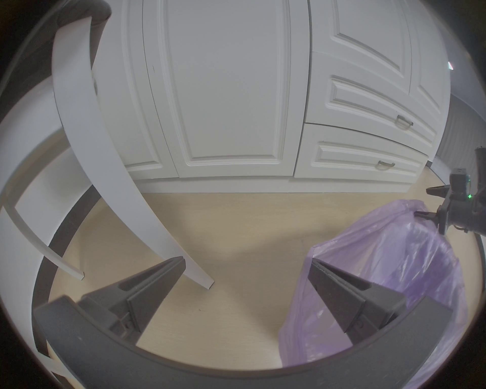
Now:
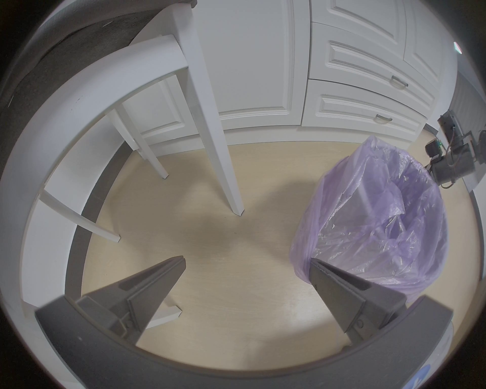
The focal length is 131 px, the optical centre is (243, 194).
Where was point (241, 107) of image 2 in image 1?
[225, 153]
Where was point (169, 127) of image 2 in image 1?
[147, 166]
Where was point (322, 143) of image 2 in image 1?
[317, 195]
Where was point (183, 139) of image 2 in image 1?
[162, 181]
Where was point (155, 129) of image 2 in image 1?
[133, 165]
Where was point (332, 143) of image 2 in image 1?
[328, 195]
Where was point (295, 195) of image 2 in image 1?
[280, 266]
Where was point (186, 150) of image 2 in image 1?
[165, 191]
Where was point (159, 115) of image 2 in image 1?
[137, 151]
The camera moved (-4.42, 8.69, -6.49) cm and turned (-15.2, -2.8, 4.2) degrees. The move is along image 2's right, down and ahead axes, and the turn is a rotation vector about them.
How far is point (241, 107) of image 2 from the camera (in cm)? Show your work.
Match in image 1: (225, 153)
Lens distortion: too large to triangulate
Depth by eye: about 40.8 cm
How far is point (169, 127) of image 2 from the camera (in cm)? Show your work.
Match in image 1: (147, 166)
Lens distortion: too large to triangulate
Depth by eye: about 46.3 cm
